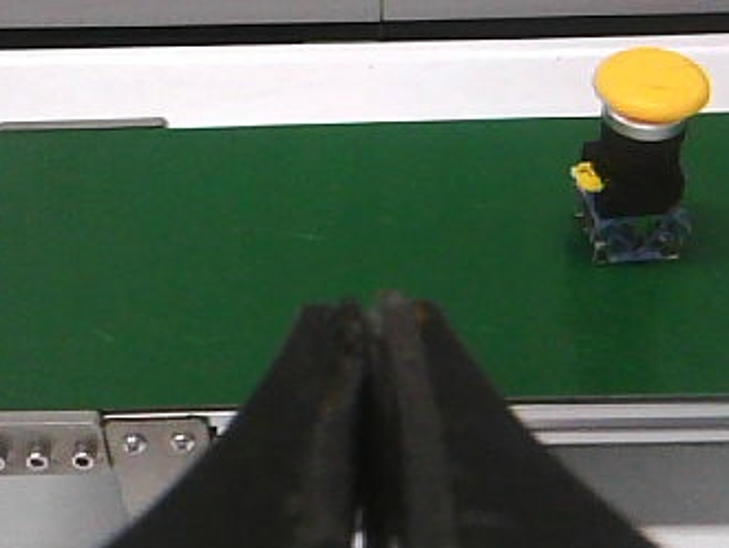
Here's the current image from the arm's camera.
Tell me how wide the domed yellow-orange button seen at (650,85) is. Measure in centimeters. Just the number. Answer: 3.8
